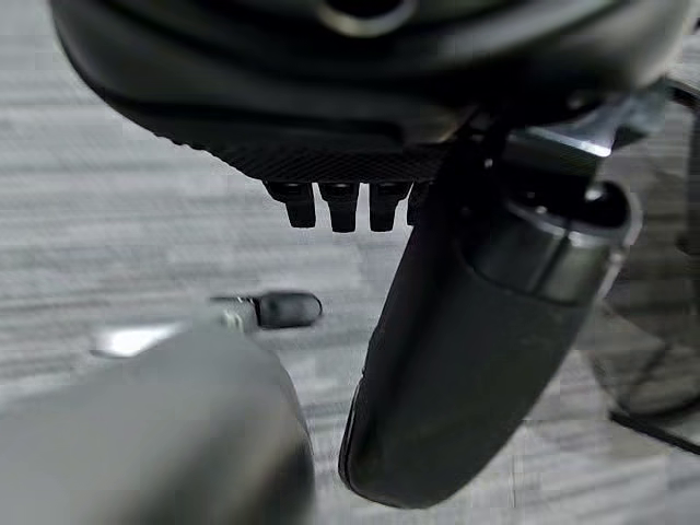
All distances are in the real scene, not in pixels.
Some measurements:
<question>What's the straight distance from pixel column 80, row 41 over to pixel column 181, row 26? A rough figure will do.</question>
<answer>About 2 cm, straight-line.</answer>
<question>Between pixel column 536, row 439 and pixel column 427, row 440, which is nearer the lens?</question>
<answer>Pixel column 427, row 440, it seems.</answer>
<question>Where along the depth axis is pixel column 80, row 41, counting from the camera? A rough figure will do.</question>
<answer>Somewhere near 5 cm.</answer>
